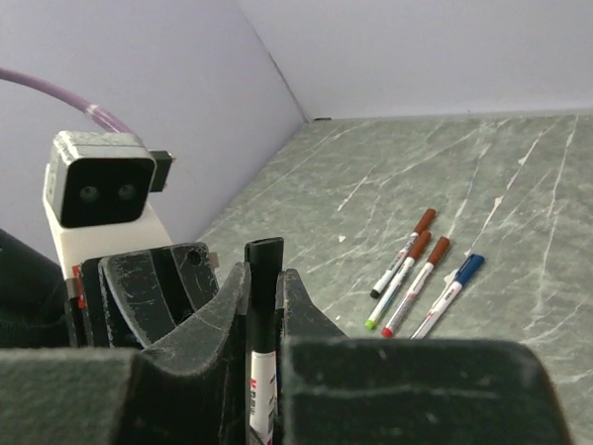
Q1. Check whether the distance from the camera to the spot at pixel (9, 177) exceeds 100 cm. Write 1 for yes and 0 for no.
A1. 0

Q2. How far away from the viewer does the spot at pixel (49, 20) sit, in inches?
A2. 25

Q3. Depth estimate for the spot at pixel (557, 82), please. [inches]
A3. 22

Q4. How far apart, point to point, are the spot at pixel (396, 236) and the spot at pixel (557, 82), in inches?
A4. 12

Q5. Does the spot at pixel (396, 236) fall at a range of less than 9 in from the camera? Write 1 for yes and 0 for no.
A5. 0

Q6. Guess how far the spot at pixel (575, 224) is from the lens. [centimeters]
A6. 44

